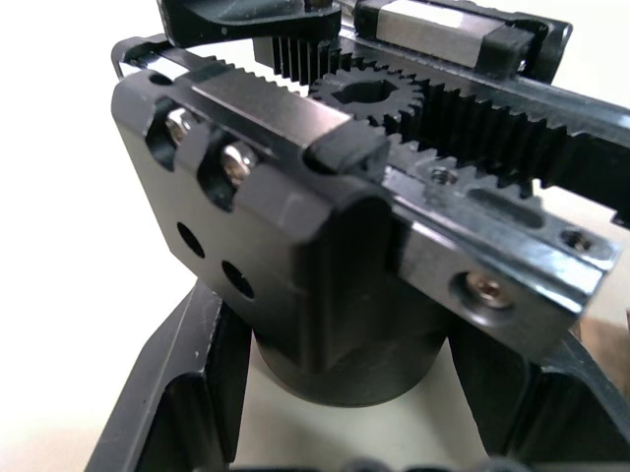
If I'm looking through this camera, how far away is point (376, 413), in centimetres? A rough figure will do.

8

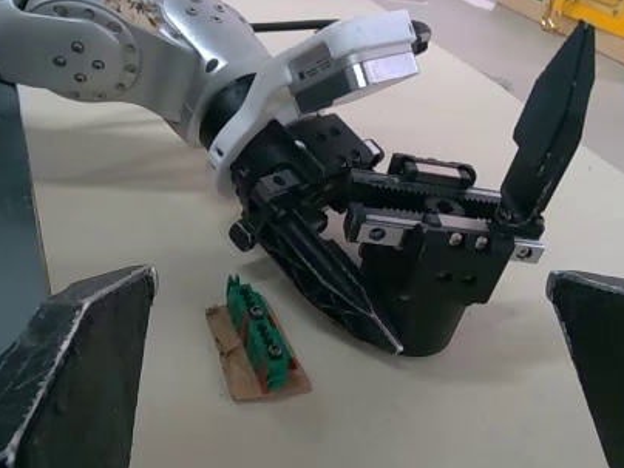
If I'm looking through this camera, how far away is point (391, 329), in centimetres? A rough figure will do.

25

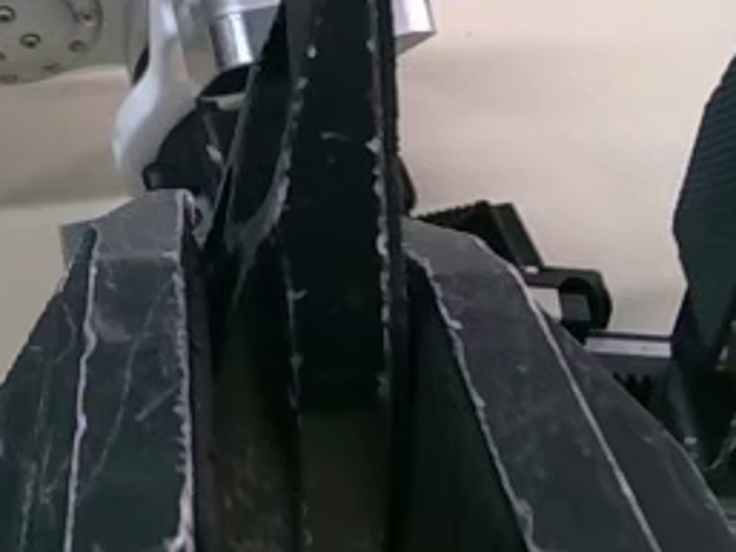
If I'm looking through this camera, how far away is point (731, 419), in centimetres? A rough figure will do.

18

